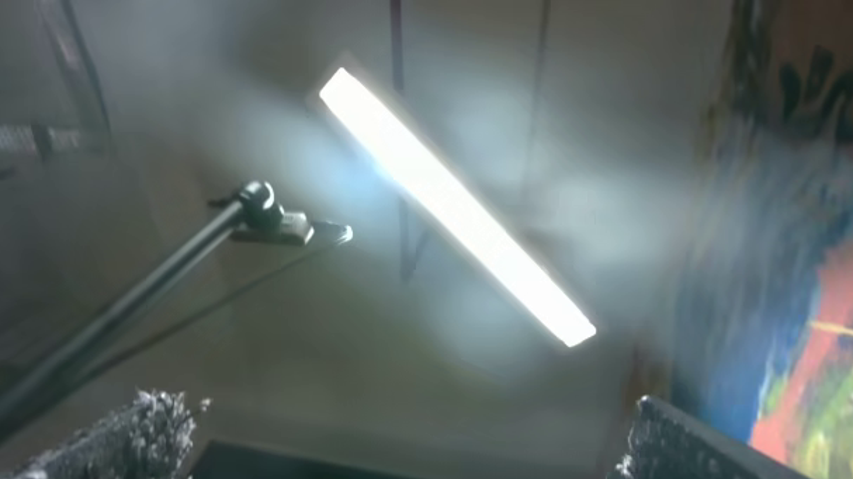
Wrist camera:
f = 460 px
How far does the hand have to reach forward to get level with the black pole at pixel (4, 415)?
7.5 cm.
Sideways adjustment for the black pole at pixel (4, 415)?
Left 17.6 cm.
